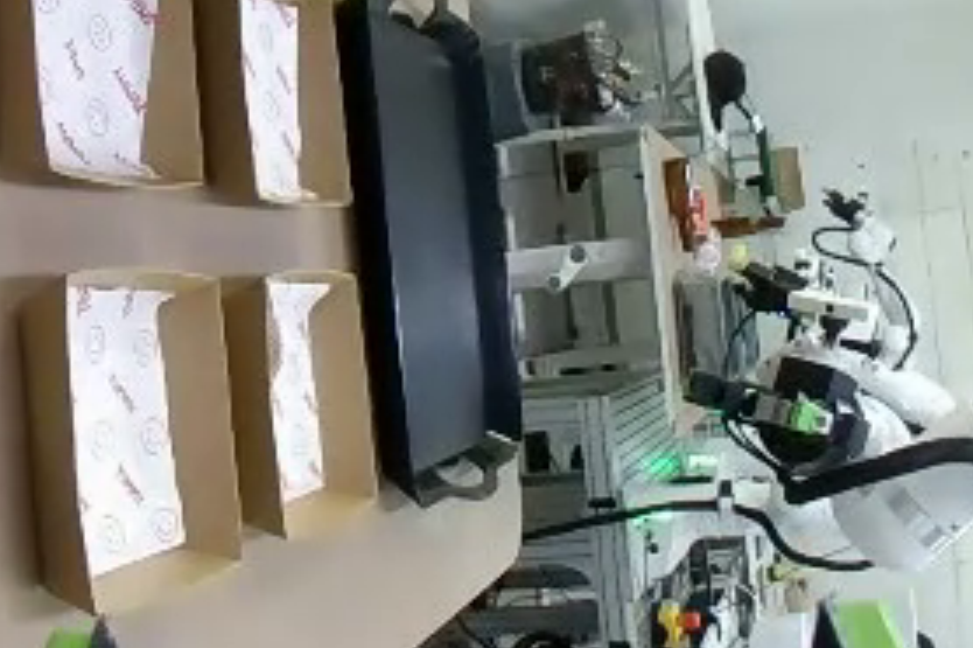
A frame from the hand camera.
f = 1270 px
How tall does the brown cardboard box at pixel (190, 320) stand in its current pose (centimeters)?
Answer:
2 cm.
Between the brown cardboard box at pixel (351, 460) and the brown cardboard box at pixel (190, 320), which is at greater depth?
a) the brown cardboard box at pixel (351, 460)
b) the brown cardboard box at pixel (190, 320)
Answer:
a
